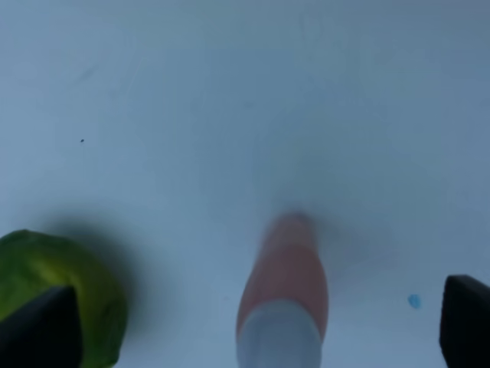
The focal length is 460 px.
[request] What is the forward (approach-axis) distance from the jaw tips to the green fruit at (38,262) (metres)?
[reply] 0.096 m
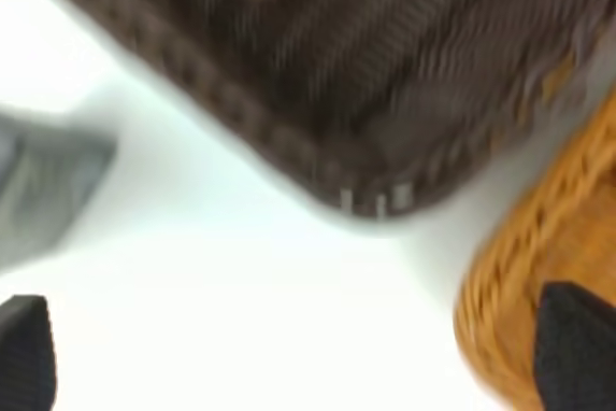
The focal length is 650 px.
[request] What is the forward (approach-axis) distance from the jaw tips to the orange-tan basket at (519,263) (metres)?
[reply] 0.104 m
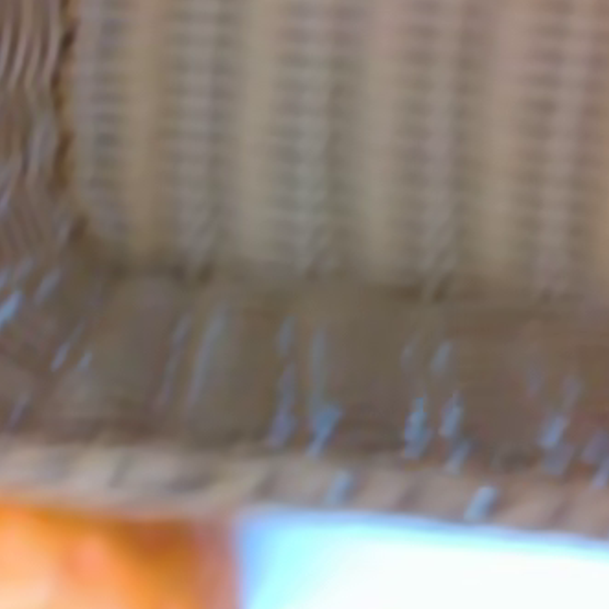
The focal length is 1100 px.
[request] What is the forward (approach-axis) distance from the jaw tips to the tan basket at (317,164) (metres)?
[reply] 0.126 m
